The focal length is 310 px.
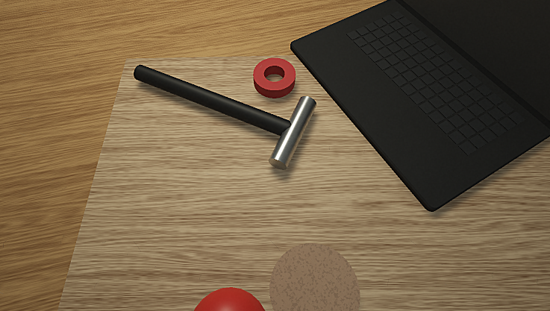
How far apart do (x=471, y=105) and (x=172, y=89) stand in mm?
435

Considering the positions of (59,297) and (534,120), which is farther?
(534,120)

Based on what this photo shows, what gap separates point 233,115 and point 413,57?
0.980 ft

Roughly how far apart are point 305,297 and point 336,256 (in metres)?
0.058

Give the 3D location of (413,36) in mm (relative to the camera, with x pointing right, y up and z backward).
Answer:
(227, 196, -513)

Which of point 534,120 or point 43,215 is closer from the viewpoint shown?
point 43,215

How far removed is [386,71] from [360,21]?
4.59 inches

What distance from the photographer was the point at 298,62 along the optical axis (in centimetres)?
50.3

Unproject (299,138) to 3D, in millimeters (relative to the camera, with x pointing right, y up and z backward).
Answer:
(33, 23, -417)

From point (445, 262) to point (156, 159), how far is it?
38.4cm

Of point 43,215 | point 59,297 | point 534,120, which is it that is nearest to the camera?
point 59,297

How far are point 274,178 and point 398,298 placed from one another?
197mm

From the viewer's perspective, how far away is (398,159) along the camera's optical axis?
1.351 ft

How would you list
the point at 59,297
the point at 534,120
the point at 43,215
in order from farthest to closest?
1. the point at 534,120
2. the point at 43,215
3. the point at 59,297

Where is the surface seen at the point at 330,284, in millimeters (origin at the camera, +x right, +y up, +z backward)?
(61, -144, -349)

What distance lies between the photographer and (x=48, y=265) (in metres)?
0.356

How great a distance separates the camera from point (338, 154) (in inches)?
16.82

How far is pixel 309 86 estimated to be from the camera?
48.1 cm

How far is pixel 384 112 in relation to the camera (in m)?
0.446

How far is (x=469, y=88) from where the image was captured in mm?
466

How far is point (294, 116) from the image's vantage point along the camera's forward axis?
42.5cm

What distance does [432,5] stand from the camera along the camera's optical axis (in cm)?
50.5
